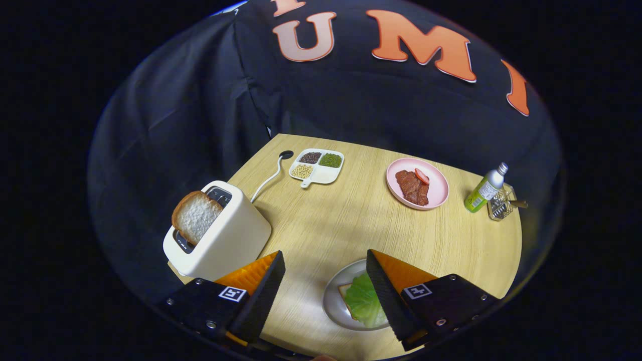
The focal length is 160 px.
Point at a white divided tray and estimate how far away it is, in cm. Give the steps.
Pixel: (324, 174)
Edge pixels: (290, 168), (341, 168)
Size in the image = 341 - 290 = 51 px
Actual size: about 16.5 cm
Depth = focal length * actual size / size in the image = 160 * 16.5 / 51 = 51.8 cm
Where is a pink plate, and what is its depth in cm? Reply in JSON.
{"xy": [407, 163], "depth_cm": 48.6}
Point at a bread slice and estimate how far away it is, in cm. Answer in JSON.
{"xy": [197, 211], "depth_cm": 20.3}
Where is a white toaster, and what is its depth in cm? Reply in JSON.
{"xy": [232, 242], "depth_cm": 23.9}
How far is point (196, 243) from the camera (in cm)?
19.4
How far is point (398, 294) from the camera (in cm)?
6.8
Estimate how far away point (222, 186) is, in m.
0.278
